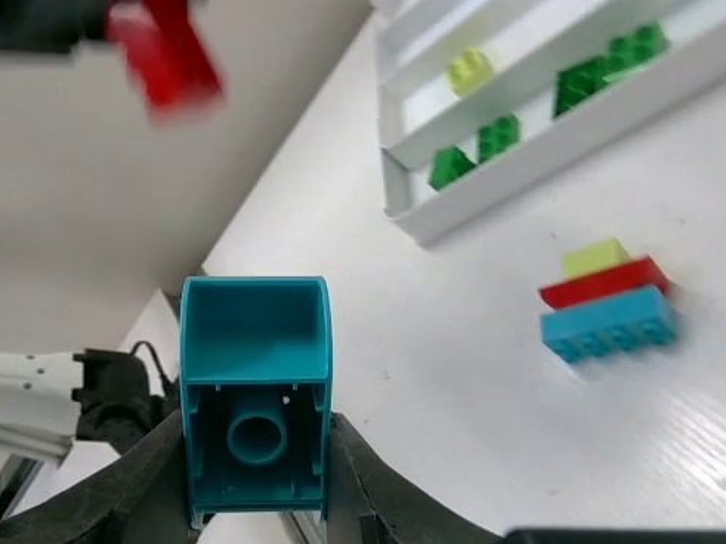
If a tape measure were stretched from the blue brick at pixel [626, 321] to the teal lego at pixel [255, 333], which way would it unroll in the image, right or left? Left.
Placing a thin print of this photo face up on a lightbox and looking down, which side would the blue brick at pixel [626, 321] appear on: right or left? Right.
For a person facing the camera, which one is on their right, the teal lego at pixel [255, 333] or the yellow brick at pixel [602, 255]? The teal lego.
For the teal lego at pixel [255, 333] and the yellow brick at pixel [602, 255] to be equally far from the camera by moving only the teal lego at pixel [255, 333], should the teal lego at pixel [255, 333] go toward the camera or away from the camera? Away from the camera.
